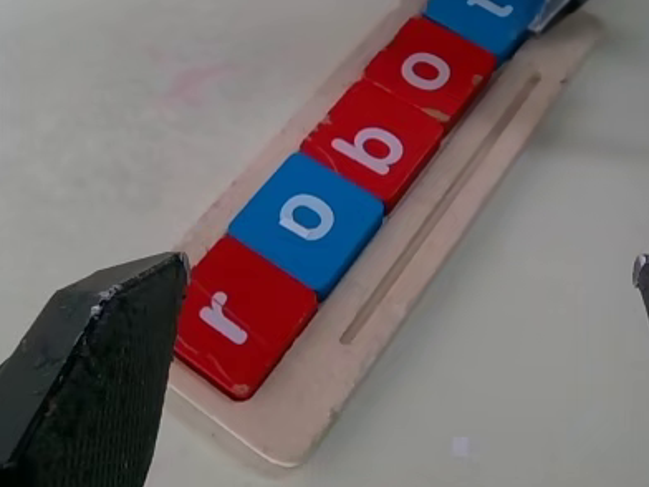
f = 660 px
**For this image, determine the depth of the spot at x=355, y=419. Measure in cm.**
15.2 cm

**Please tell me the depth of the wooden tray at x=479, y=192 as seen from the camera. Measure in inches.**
6.9 in

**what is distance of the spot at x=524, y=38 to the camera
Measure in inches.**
7.7 in

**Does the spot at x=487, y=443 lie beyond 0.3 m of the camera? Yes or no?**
No

